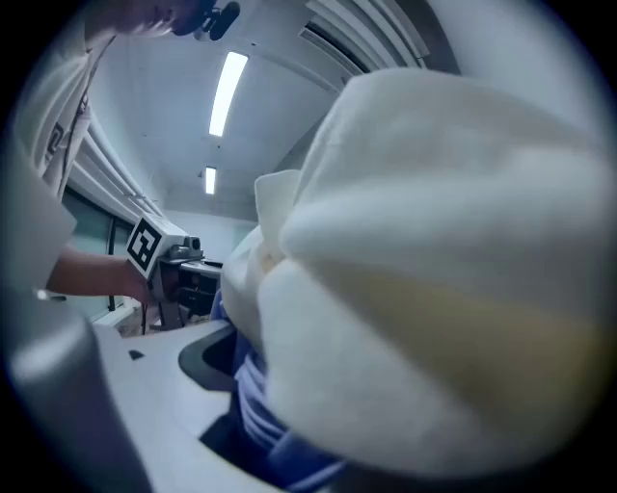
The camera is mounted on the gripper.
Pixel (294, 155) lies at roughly 289cm from the camera.
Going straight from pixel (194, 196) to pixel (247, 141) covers 269cm.
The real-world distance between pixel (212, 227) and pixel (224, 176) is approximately 158cm.
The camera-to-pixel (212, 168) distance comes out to 226cm.
